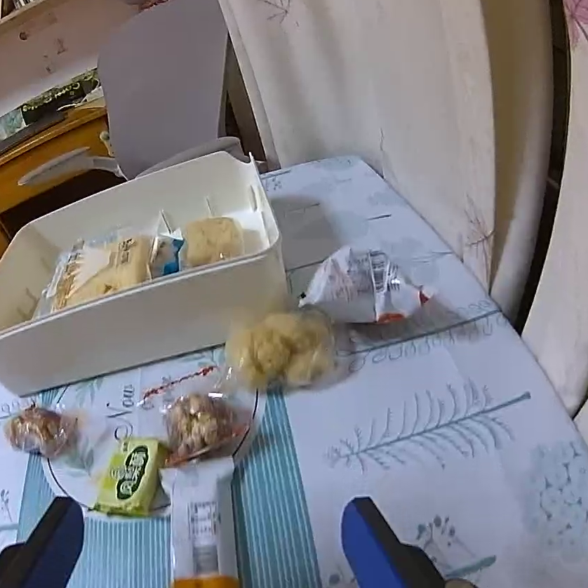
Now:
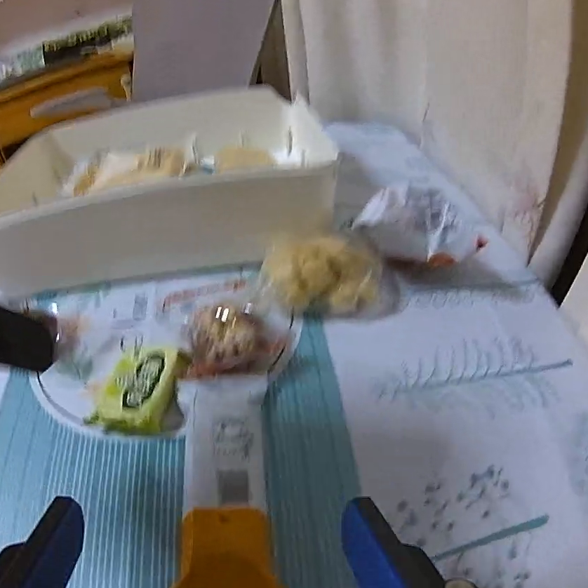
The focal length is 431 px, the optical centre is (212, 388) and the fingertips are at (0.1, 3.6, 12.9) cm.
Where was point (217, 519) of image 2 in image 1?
[194, 587]
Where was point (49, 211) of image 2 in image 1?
[33, 324]
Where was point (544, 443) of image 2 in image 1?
[496, 484]
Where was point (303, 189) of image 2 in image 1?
[252, 273]
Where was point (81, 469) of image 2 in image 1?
[92, 549]
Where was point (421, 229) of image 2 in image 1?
[366, 292]
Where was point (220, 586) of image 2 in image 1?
out of view
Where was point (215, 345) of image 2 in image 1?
[185, 438]
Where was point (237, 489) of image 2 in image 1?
[208, 561]
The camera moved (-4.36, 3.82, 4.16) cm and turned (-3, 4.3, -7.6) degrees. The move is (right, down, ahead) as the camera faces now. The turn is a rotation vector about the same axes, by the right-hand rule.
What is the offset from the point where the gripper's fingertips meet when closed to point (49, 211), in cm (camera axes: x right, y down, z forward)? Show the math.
Match in image 1: (33, 324)
Lens distortion: too large to triangulate
Estimated depth ≈ 27.3 cm
Right of the camera ≈ -11.7 cm
Down from the camera ≈ -12.7 cm
Offset = (right, down, depth) - fingertips = (-11.7, -12.7, 27.3) - (0.1, 3.6, 12.9) = (-11.8, -16.3, 14.4) cm
Between the fingers? no
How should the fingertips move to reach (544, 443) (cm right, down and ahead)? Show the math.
Match in image 1: (496, 484)
Lens distortion: too large to triangulate
Estimated depth ≈ 19.6 cm
Right of the camera ≈ 19.6 cm
Down from the camera ≈ 3.2 cm
Offset = (right, down, depth) - fingertips = (19.6, 3.2, 19.6) - (0.1, 3.6, 12.9) = (19.5, -0.4, 6.7) cm
Between the fingers? no
